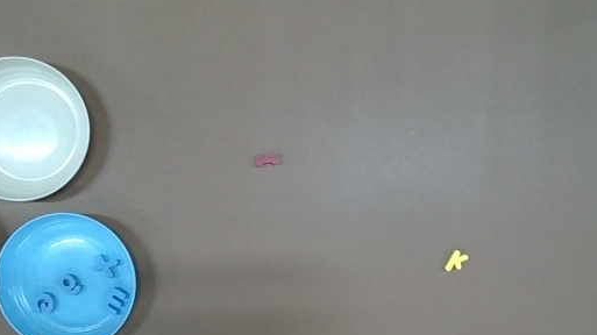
Q1. Please work out how wide the blue plate at x=65, y=276 is. Report lengths in centimetres.
A1. roughly 19.7 cm

Q2. How far off is the blue plate at x=65, y=276 from whoever took this picture? Report lengths in centimetres.
A2. roughly 64.5 cm

